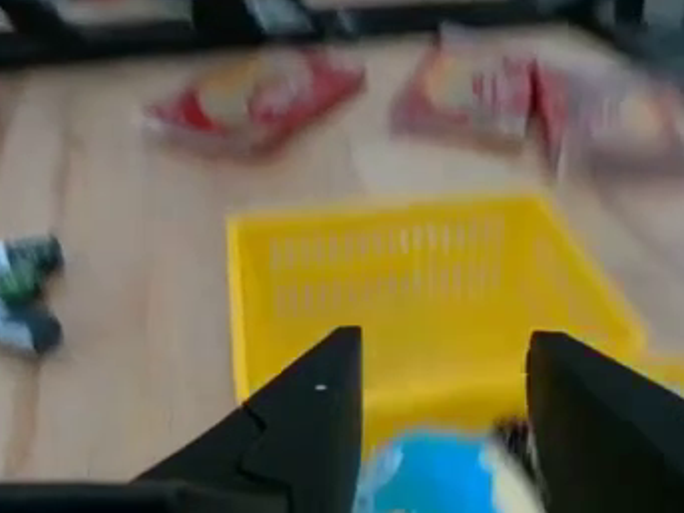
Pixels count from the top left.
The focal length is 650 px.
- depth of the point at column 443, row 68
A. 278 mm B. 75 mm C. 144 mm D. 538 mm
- D
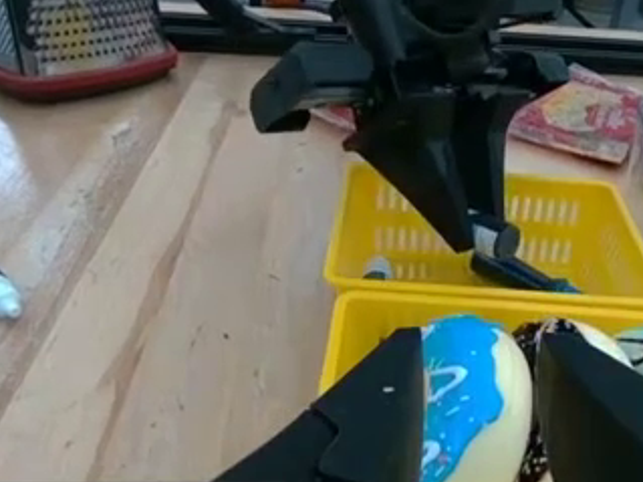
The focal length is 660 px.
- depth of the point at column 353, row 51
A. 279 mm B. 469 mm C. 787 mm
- A
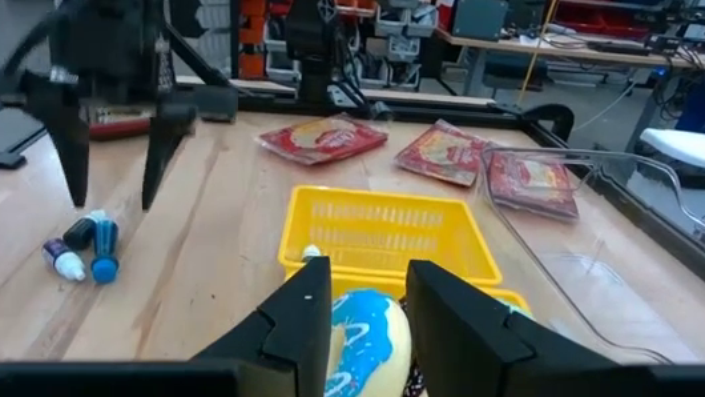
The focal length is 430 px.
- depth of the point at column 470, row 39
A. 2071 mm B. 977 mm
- A
